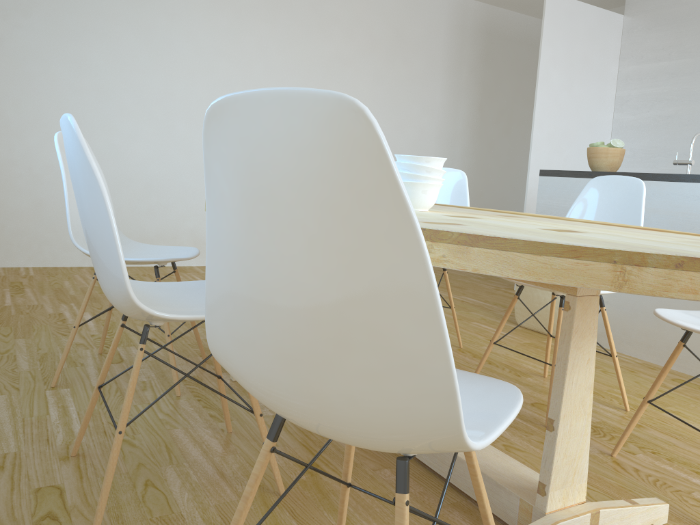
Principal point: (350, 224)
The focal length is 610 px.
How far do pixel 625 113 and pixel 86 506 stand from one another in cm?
511

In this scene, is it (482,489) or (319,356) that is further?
(482,489)

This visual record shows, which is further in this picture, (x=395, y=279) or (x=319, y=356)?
(x=319, y=356)

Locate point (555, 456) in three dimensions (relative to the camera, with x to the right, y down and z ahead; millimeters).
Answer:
(455, 516, 1341)

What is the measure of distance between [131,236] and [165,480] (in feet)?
11.2

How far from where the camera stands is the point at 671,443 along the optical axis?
204 centimetres

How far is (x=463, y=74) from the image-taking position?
615 centimetres

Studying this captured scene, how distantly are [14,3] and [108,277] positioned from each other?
145 inches

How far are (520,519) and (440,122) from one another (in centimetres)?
499

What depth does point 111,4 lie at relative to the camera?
444 cm

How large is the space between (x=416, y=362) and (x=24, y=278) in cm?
392

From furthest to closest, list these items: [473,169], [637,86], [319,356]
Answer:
[473,169], [637,86], [319,356]

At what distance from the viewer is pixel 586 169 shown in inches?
205

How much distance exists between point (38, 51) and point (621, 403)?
421 cm

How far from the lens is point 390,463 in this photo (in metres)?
1.73

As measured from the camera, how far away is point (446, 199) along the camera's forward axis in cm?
310

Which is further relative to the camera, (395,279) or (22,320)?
(22,320)

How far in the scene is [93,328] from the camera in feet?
9.50

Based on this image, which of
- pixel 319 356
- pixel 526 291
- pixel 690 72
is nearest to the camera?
pixel 319 356

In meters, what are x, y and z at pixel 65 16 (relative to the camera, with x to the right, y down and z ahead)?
(-2.02, -1.48, 4.30)

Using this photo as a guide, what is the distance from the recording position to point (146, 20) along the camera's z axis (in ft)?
15.0

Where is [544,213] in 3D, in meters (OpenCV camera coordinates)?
(1.18, -0.06, 3.66)

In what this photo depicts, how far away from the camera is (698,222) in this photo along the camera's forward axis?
2857 mm
